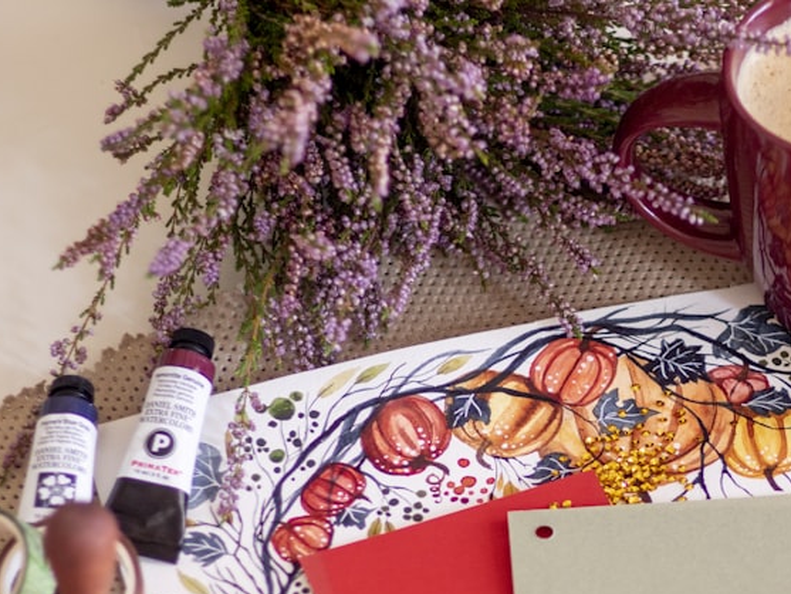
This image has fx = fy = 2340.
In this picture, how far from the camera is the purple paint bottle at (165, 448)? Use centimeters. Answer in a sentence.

In this image, the depth of the purple paint bottle at (165, 448) is roughly 68.9 centimeters.

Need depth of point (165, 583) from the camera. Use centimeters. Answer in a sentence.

In this image, the depth of point (165, 583) is roughly 68.2 centimeters.

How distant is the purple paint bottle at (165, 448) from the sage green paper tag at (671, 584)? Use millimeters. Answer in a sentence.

The sage green paper tag at (671, 584) and the purple paint bottle at (165, 448) sit about 155 millimeters from each other.

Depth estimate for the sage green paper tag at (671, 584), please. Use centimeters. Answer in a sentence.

The sage green paper tag at (671, 584) sits 67.5 centimeters from the camera.

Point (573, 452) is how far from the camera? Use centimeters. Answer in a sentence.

Along the camera's viewing axis, point (573, 452) is 71.1 centimeters out.

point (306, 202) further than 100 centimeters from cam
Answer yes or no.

No.

